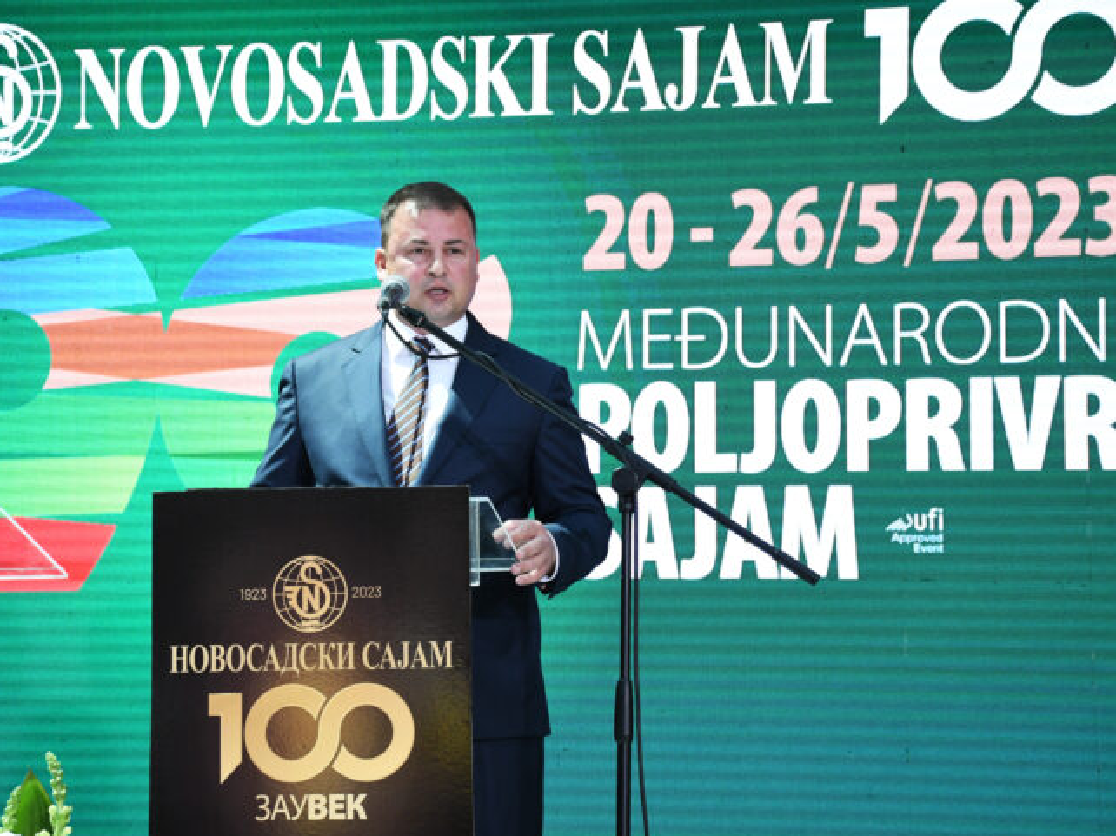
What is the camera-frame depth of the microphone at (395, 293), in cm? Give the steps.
Opposite edges: (393, 274), (393, 310)
Physical span parallel to the image plane ≈ 5.9 cm
Span in pixels = 310 - 274 = 36 px
Focal length ≈ 2710 px
Distance = focal length · physical span / span in pixels = 2710 · 5.9 / 36 = 444.1 cm
